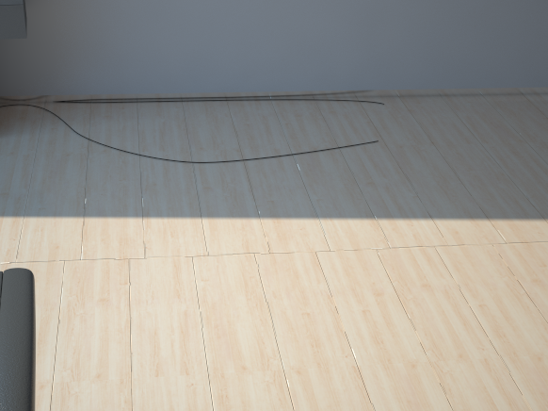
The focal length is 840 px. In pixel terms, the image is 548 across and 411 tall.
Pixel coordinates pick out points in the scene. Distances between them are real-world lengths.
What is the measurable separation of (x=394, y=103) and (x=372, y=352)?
2.26m

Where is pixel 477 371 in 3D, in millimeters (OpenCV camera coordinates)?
(679, 555, 2792)

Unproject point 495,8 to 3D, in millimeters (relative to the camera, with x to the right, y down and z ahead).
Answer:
(1218, -1083, 4727)

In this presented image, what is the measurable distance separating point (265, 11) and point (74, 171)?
140cm

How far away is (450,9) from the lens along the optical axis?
15.4 feet

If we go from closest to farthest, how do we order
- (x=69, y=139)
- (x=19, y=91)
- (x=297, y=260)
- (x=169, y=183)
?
(x=297, y=260) < (x=169, y=183) < (x=69, y=139) < (x=19, y=91)

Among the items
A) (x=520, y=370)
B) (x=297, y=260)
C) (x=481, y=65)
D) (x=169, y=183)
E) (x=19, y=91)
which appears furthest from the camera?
(x=481, y=65)

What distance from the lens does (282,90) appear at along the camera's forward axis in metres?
4.76

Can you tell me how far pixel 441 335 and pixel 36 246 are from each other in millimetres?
1609

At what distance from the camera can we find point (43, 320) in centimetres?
290

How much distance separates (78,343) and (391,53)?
270cm

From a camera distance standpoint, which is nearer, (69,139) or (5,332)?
(5,332)

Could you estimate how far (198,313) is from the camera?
298cm

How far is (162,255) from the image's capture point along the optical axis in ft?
10.8

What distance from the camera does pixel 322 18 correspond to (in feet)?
15.1

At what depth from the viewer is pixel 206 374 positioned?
8.85ft

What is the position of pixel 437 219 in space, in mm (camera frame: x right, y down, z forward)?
(710, 61, 3674)

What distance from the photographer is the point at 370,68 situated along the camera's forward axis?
15.7 feet

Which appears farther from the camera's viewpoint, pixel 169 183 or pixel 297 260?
pixel 169 183

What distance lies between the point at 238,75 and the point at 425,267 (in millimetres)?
1833

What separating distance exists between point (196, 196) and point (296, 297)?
0.86m

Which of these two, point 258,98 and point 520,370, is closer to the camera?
point 520,370

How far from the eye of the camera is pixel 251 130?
4.38m
